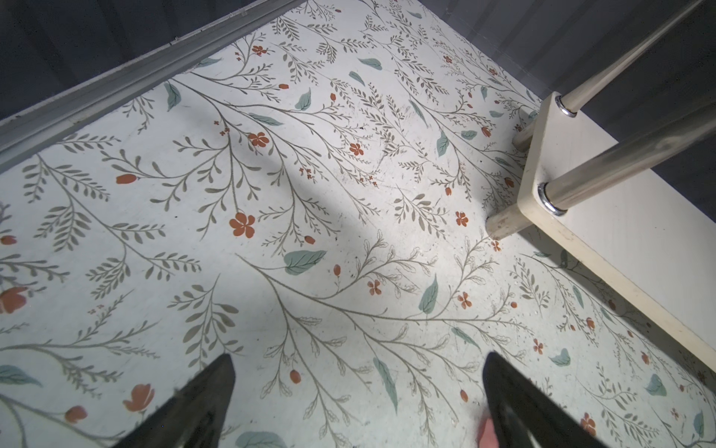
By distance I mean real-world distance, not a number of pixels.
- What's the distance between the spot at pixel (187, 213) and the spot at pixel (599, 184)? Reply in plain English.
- The actual distance between the spot at pixel (187, 213) and the spot at pixel (599, 184) is close to 29.6 centimetres.
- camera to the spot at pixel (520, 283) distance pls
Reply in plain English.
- The camera sees the spot at pixel (520, 283) at a depth of 25.4 centimetres.
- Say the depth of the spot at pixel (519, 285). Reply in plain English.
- Measured from the camera, the spot at pixel (519, 285) is 25.4 centimetres away.
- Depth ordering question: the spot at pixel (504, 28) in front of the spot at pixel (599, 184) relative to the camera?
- no
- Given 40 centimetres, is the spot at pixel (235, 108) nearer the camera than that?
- yes
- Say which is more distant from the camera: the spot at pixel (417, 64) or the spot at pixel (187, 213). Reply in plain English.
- Of the two, the spot at pixel (417, 64) and the spot at pixel (187, 213), the farther is the spot at pixel (417, 64).
